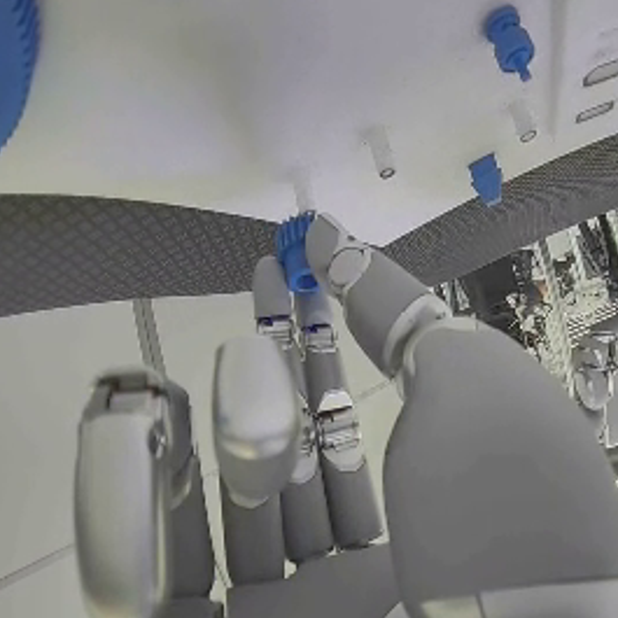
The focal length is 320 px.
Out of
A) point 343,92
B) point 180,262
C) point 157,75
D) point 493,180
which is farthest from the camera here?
point 180,262

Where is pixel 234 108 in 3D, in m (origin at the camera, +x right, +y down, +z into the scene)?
(-0.029, -0.057, 0.107)

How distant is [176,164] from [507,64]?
0.13m

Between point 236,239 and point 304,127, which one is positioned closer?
point 304,127

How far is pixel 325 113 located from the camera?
4.79 inches

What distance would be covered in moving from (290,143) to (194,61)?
5.7cm

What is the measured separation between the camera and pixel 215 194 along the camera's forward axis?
15.2 cm

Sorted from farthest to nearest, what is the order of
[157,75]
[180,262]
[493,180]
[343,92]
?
[180,262] → [493,180] → [343,92] → [157,75]

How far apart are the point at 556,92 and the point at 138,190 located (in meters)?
0.20

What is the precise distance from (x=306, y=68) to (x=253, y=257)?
156 mm

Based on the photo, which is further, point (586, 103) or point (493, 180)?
point (493, 180)

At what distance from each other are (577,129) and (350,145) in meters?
0.16

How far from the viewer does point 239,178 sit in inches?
5.77

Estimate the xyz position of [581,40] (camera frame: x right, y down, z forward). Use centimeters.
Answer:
(10.0, -9.4, 7.9)

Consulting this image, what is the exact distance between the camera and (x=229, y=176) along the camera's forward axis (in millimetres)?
143

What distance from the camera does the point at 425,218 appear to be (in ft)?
0.87

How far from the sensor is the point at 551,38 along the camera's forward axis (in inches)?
3.44

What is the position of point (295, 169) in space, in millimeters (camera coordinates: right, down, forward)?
(-8, -55, 152)

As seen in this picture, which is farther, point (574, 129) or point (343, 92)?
point (574, 129)

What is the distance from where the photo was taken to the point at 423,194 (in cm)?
21.9

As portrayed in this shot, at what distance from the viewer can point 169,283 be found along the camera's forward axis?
0.23m

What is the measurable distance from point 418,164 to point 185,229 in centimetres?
13.8

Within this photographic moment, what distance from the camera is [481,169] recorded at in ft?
0.58
